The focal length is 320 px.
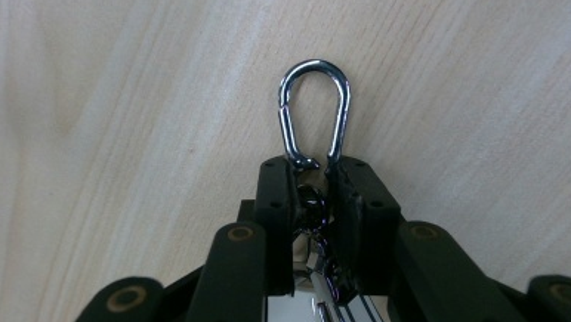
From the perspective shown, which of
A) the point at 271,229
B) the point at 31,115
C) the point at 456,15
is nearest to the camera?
the point at 271,229

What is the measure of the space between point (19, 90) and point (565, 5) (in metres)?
0.18

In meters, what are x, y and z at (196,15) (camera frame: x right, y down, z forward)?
(-0.029, -0.048, 0.104)

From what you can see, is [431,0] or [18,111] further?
[18,111]

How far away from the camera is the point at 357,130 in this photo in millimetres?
106

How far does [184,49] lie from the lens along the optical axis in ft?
0.35

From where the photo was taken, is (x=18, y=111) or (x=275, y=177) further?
(x=18, y=111)

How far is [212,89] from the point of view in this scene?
10.9 cm

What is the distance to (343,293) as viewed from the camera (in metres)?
0.09

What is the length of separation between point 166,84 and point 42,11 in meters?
0.05

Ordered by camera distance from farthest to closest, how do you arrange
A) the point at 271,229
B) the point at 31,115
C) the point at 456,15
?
the point at 31,115, the point at 456,15, the point at 271,229

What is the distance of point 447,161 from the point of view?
10.4 cm

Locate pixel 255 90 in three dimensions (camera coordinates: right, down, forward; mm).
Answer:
(-10, -24, 107)

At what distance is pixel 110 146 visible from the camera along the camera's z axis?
0.12 metres

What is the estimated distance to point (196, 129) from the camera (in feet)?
0.37

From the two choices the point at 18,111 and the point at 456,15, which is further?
the point at 18,111

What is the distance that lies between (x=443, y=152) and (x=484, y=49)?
0.109 feet

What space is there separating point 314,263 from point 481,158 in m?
0.06

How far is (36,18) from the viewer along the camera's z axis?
11.2 cm

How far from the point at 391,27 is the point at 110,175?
0.371 ft

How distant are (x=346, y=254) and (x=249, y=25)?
0.08m

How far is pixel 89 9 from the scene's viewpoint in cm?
10.8

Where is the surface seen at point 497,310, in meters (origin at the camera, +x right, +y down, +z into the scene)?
(0.032, 0.023, 0.048)
